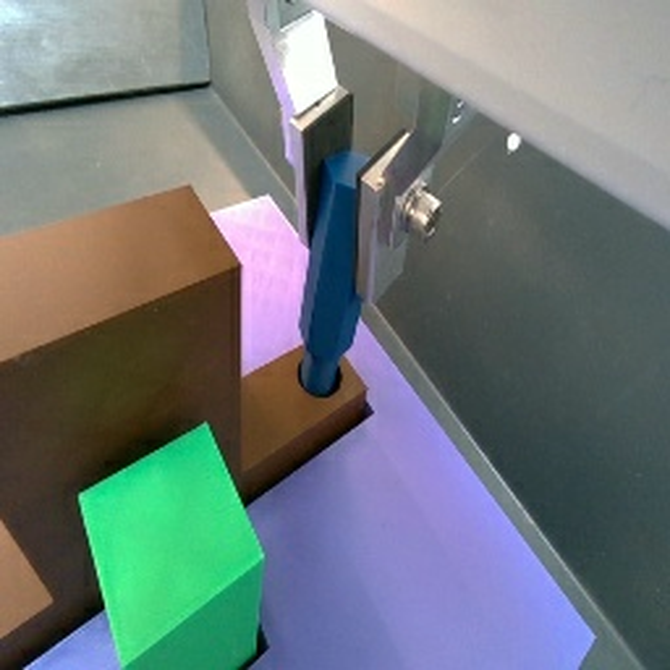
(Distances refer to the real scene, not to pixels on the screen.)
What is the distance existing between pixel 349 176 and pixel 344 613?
10.9 cm

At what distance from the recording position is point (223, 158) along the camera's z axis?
0.372 meters

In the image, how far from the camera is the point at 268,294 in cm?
20.9

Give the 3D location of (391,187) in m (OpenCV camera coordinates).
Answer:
(0.017, -0.030, 0.111)

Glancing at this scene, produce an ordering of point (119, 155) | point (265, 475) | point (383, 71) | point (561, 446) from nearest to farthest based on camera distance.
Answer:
point (265, 475)
point (561, 446)
point (383, 71)
point (119, 155)

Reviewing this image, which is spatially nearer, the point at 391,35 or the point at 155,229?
the point at 391,35

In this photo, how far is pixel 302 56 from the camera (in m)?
0.124

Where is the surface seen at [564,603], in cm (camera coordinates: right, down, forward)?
(8.7, 7.4, 14.9)

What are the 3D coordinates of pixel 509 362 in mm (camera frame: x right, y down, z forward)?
(103, 12, 231)

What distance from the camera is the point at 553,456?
0.217m

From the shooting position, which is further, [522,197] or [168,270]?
[522,197]

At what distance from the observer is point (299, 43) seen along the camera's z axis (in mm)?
123

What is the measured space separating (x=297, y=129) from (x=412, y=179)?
0.039 metres

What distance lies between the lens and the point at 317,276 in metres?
0.152

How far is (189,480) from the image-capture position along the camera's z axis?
0.094 m

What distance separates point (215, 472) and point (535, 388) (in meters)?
0.188

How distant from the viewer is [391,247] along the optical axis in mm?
122

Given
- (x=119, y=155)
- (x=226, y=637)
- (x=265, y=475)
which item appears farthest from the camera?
(x=119, y=155)

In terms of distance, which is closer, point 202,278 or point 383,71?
point 202,278

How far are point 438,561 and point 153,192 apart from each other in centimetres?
29.6

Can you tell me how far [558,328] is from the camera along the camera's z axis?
211 millimetres

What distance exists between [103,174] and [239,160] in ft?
0.371

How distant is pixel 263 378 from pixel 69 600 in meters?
0.085
